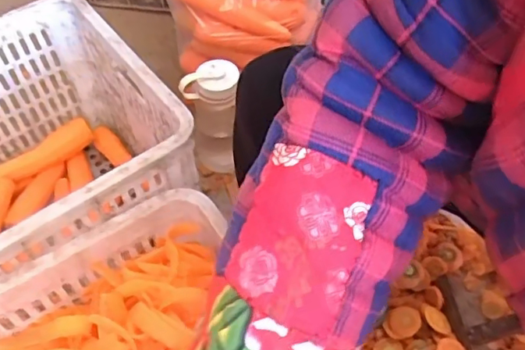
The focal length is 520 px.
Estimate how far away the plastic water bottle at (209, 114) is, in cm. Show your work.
Edge pixels: (216, 59), (209, 172)
Real size ≈ 18.4 cm
Size in pixels = √((216 - 209)² + (172 - 59)²) = 113 px
Depth = focal length × real size / size in pixels = 520 × 18.4 / 113 = 84.7 cm
